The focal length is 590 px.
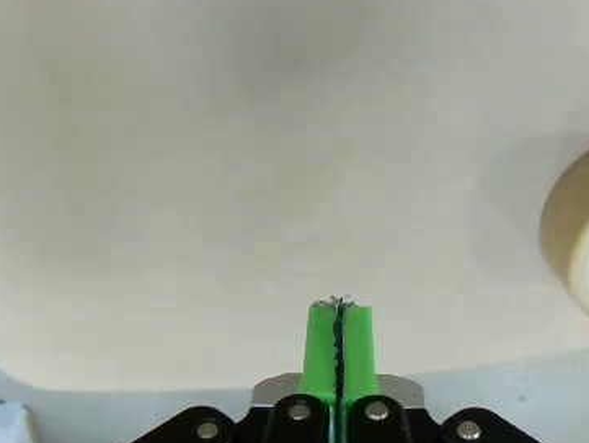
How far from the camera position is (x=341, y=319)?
0.447 feet

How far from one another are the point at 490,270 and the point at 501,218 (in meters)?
0.04

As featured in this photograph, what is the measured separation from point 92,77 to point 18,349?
22.7cm

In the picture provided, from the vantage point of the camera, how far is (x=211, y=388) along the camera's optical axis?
1.437 feet

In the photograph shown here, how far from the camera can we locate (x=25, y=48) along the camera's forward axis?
30.1cm

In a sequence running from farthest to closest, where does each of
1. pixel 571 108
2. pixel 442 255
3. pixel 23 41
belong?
pixel 442 255
pixel 571 108
pixel 23 41

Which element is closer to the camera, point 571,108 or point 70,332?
point 571,108

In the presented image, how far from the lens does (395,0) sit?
30.0 centimetres

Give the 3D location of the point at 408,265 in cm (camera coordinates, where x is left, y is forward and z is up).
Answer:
(-7.5, 38.8, -3.0)

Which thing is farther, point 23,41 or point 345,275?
point 345,275

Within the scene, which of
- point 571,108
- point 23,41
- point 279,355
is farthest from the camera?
point 279,355

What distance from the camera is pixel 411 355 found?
431 millimetres

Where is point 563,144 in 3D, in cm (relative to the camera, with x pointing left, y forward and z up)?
(-17.1, 34.8, 4.7)

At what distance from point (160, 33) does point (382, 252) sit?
0.19 m

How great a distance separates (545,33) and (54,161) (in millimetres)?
301

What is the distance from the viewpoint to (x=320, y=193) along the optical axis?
0.36m

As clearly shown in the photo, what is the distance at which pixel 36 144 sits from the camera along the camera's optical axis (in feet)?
1.09

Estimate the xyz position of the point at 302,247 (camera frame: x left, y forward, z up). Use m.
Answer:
(-0.005, 0.376, -0.017)

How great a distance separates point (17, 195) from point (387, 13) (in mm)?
250

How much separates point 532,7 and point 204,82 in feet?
0.63

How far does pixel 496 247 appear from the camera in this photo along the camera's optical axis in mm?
385

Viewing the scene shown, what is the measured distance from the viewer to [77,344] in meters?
0.41
